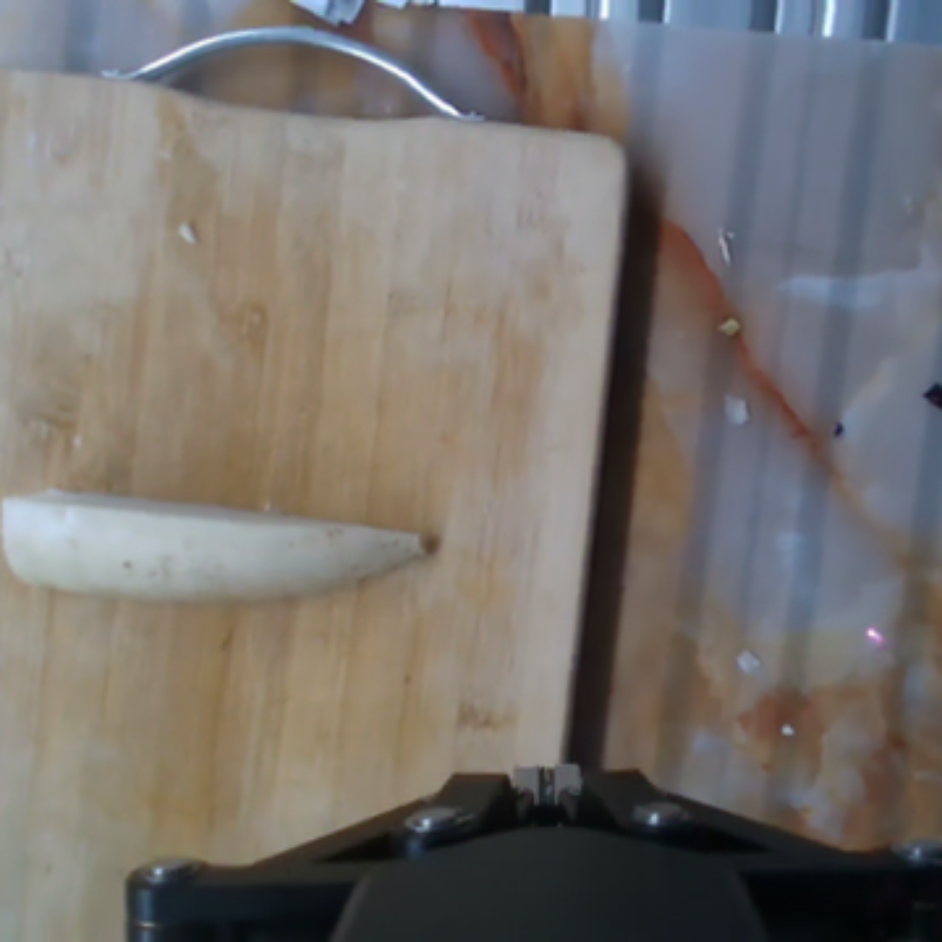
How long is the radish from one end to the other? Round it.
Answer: 12 cm
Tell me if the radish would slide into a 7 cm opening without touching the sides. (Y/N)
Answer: Y
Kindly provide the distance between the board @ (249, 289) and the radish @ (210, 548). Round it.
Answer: 9 cm
